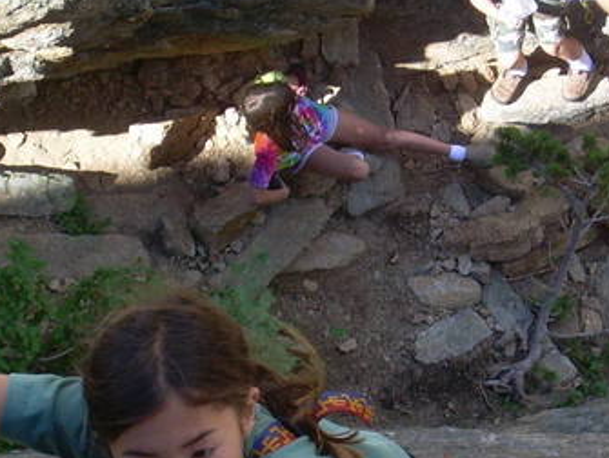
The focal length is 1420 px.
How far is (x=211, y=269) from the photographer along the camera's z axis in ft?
32.5

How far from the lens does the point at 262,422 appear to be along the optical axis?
11.8ft

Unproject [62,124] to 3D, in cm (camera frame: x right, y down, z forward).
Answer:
(-167, -72, 997)

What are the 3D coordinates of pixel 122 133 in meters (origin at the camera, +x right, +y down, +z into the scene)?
(-1.26, -0.67, 10.01)

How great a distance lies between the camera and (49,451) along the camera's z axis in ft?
12.5

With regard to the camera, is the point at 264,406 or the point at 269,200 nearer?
the point at 264,406

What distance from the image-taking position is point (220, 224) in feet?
32.5

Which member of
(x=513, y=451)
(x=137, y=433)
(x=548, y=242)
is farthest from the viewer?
(x=548, y=242)

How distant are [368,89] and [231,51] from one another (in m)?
1.12

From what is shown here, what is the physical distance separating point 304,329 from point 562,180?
208cm

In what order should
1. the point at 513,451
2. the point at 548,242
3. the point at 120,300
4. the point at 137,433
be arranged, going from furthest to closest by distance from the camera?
the point at 548,242 → the point at 120,300 → the point at 513,451 → the point at 137,433

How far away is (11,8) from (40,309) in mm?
1839

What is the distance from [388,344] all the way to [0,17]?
3.61 m

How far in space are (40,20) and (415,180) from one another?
3516 mm

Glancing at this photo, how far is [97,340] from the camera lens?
339cm

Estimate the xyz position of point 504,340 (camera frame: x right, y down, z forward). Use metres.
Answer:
(1.43, 0.80, 10.08)

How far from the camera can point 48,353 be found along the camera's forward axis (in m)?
8.60

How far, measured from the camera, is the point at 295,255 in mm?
10044

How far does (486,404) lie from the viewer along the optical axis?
32.4ft

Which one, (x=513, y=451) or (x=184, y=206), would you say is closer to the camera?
(x=513, y=451)

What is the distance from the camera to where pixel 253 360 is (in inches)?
139

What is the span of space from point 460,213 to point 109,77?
2.73 metres

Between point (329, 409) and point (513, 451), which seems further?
point (513, 451)
